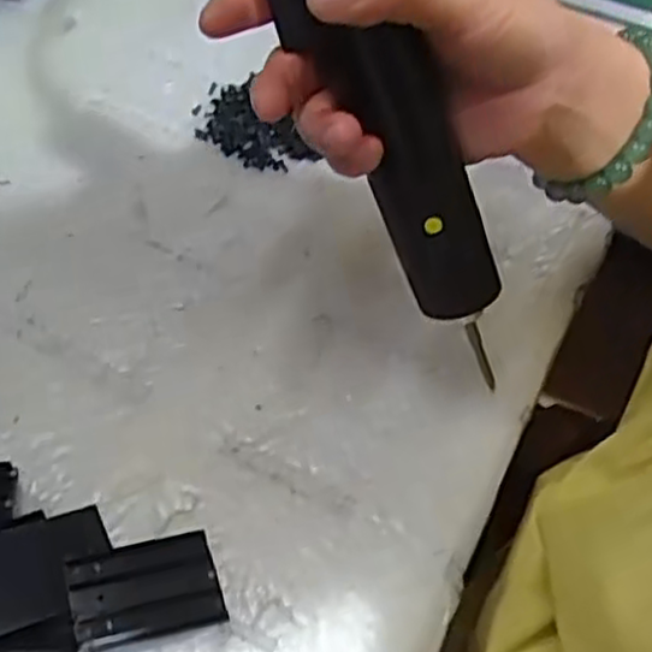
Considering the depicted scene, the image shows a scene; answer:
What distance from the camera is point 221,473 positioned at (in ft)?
1.178

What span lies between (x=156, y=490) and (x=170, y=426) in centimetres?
3.0

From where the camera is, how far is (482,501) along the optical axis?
0.362 meters

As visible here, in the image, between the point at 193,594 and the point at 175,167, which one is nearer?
the point at 193,594

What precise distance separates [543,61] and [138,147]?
0.779ft

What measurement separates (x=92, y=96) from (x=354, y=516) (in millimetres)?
286

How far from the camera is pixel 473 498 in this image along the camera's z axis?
36.1 cm

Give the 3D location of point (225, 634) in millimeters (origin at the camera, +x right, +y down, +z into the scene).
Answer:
(-37, 112, 322)

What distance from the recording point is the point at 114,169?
0.453 metres

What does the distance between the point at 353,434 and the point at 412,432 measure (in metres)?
0.025

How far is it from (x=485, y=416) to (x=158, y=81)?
270mm

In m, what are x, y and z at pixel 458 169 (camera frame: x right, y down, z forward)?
(0.050, -0.060, 0.337)

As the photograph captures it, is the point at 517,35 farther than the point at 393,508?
No

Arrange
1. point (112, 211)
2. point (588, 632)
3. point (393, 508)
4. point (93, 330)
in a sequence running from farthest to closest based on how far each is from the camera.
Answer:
point (112, 211) → point (93, 330) → point (393, 508) → point (588, 632)

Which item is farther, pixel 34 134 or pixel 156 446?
pixel 34 134

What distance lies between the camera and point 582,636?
28.1cm

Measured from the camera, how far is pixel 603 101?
337 millimetres

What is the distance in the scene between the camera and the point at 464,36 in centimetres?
29.1

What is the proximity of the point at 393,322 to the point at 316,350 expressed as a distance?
39mm

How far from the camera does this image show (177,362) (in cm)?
38.7

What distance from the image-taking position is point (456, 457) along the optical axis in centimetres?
37.1

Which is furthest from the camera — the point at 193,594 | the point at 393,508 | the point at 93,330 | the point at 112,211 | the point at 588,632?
the point at 112,211

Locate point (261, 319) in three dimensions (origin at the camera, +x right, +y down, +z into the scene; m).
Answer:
(-0.030, -0.003, 0.403)
